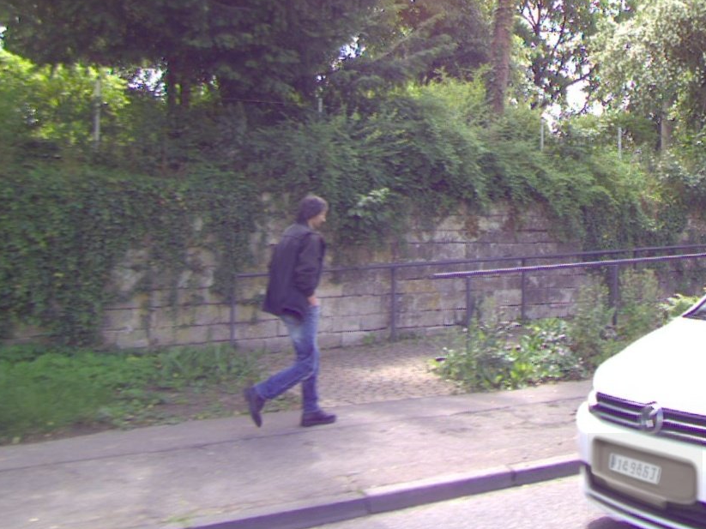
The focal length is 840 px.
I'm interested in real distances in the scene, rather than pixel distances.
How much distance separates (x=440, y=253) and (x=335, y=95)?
2250mm

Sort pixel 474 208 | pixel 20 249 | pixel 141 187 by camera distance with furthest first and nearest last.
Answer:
pixel 474 208 → pixel 141 187 → pixel 20 249

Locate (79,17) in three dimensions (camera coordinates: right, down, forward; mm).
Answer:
(-2739, -2416, 8796)

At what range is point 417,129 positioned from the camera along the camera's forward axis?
10.2 meters

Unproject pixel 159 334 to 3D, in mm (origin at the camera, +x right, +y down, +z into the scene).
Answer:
(-1837, 637, 8521)

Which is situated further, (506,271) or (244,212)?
(506,271)

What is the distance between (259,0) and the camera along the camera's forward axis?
8.55 metres

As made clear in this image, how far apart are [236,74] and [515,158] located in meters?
3.73

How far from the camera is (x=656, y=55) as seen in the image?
13.5m

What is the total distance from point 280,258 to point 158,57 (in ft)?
16.8

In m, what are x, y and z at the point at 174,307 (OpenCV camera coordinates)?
(-1.80, 0.41, 9.03)

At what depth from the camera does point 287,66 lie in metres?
10.9

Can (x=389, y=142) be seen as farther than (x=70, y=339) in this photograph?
Yes

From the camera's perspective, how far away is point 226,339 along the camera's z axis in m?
9.00

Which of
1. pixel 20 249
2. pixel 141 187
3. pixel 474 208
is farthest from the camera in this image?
pixel 474 208

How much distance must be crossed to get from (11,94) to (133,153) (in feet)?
4.26

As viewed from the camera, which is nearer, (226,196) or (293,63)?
(226,196)

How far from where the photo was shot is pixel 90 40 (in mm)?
10119

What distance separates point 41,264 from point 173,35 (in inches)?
104

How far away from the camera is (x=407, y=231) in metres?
10.2

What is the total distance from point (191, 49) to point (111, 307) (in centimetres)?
277

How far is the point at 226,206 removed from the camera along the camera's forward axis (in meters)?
9.19

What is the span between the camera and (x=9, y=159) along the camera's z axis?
8.25 metres
